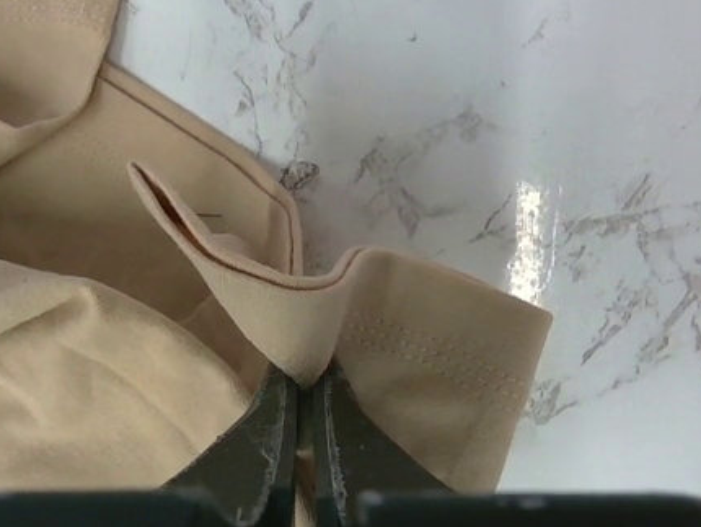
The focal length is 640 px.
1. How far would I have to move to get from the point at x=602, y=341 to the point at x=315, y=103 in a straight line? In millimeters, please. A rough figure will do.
I'd say 106 millimeters.
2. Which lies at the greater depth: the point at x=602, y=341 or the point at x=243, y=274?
The point at x=602, y=341.
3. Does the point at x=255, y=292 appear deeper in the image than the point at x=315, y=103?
No.
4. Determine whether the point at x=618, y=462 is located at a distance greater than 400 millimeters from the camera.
No.
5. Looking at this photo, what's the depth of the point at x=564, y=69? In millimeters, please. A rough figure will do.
Approximately 170 millimeters.
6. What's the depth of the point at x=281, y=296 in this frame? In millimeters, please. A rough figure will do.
Its depth is about 130 millimeters.
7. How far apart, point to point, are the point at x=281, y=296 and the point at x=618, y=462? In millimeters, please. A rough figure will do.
Roughly 123 millimeters.
